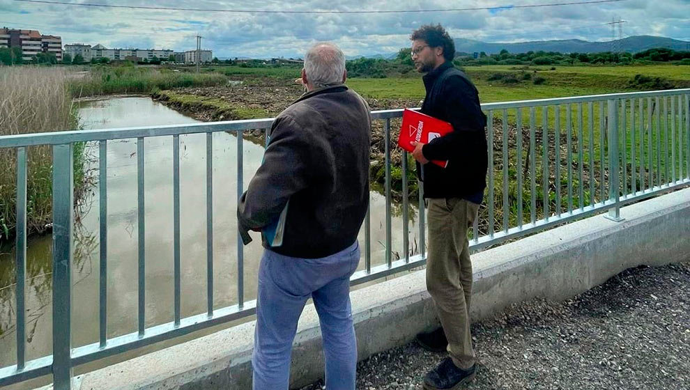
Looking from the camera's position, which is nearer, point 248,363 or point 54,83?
point 248,363

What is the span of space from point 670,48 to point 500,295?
63049 mm

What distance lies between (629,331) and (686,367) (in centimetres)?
40

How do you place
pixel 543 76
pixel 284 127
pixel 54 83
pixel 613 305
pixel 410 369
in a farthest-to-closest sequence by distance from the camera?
pixel 543 76 > pixel 54 83 > pixel 613 305 > pixel 410 369 > pixel 284 127

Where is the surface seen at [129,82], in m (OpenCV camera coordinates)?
(-16.34, -8.55, 39.34)

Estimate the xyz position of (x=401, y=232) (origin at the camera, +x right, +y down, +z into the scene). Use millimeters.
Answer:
(792, 536, 7309)

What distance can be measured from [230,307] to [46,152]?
15.4ft

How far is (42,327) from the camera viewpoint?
460 centimetres

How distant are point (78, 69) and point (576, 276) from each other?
30.2 m

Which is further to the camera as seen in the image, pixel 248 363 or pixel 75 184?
pixel 75 184

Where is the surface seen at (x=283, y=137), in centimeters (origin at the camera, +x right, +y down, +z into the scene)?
(-21, -19, 172)

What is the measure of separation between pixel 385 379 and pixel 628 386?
123 cm

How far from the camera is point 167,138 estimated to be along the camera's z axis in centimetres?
1257

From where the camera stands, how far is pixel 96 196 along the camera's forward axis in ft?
28.4

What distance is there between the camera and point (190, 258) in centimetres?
582

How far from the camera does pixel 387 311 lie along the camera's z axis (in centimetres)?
275

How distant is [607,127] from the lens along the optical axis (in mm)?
4156

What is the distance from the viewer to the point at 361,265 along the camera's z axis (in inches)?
220

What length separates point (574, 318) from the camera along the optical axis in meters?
3.34

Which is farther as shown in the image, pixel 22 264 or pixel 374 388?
pixel 374 388

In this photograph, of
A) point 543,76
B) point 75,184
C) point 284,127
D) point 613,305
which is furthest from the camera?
point 543,76

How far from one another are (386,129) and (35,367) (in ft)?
6.36

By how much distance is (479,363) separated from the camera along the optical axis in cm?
275
